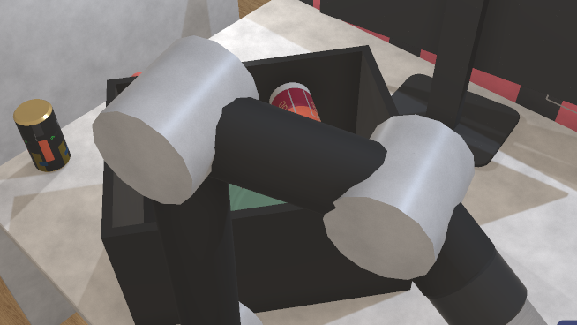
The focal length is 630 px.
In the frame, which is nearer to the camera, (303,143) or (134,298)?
(303,143)

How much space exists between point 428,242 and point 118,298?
2.049 feet

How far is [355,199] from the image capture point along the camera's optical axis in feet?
1.43

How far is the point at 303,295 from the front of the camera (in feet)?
2.93

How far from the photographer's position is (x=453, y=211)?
0.46 m

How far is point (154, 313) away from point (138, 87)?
1.713 feet

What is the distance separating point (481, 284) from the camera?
1.492 ft

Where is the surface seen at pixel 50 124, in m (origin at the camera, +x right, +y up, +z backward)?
(-0.402, 0.064, -1.047)

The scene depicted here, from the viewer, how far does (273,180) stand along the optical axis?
442 millimetres

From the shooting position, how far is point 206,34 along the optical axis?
1646 millimetres

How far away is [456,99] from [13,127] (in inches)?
35.76

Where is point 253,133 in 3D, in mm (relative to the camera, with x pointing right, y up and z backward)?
(-24, 20, -433)

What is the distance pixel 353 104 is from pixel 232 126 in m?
0.63

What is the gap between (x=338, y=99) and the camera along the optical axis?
102.8 centimetres

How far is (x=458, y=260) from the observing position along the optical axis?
0.45m
